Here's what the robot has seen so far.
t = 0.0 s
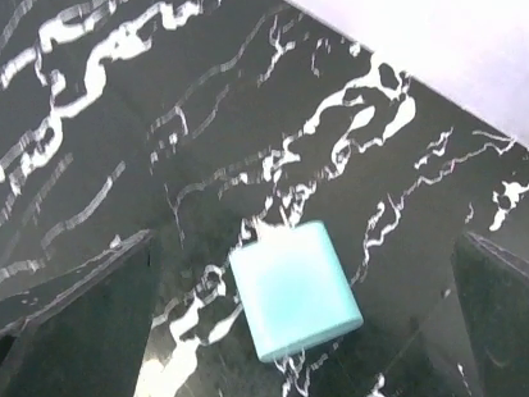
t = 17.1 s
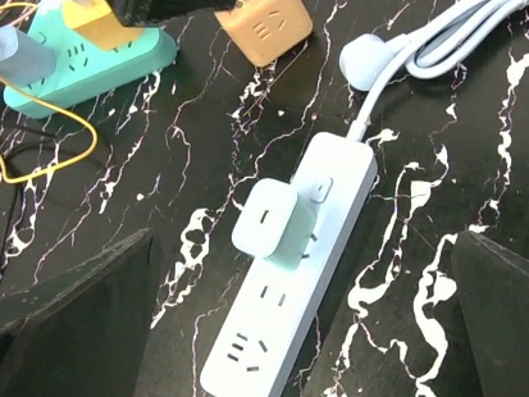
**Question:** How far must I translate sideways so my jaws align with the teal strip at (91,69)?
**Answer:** Left by 7.0 in.

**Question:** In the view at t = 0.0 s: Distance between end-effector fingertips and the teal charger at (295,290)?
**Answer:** 2.0 in.

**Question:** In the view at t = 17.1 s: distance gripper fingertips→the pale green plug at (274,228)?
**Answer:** 4.7 in.

